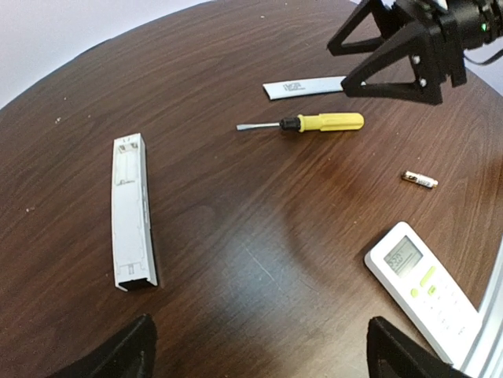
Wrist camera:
Operator: In this picture, the yellow-handled screwdriver at (332,121) is left of the gripper or right?
(1) left
(2) right
Robot: (2)
Operator: How far off is the yellow-handled screwdriver at (332,121) from whoever took this picture?
(1) 27.9 cm
(2) 40.1 cm
Robot: (1)
Operator: Which vertical way does the arm shift, in its camera's picture, to aim straight at the yellow-handled screwdriver at (332,121)?
(1) down
(2) up
Robot: (2)
